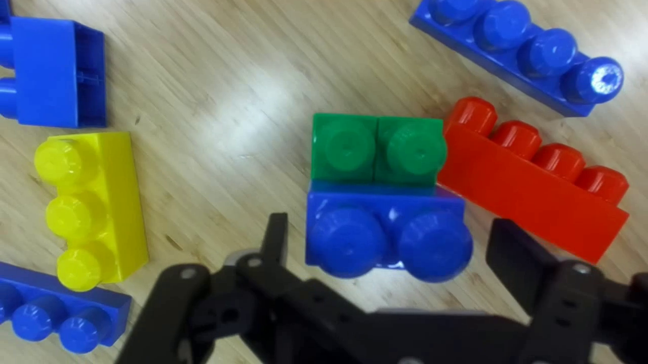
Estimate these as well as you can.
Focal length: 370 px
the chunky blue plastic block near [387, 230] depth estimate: 147 mm.
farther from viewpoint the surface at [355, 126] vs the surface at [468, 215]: The surface at [468, 215].
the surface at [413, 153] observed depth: 167 mm.
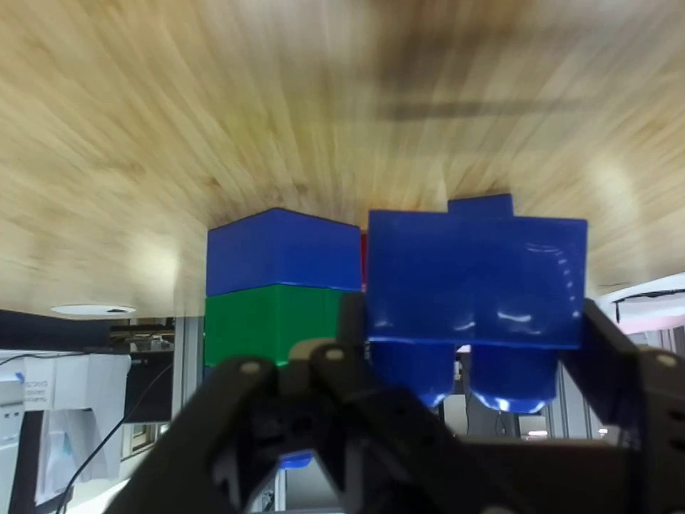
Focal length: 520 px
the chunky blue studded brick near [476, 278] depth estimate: 139 mm.
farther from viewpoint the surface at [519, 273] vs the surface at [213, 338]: The surface at [213, 338].
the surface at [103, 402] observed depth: 1300 mm.
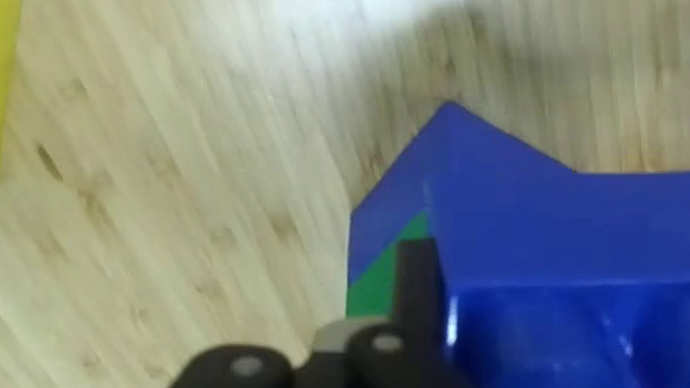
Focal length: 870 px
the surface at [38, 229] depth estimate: 344 mm.
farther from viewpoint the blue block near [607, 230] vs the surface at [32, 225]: The surface at [32, 225].
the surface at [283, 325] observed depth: 376 mm.
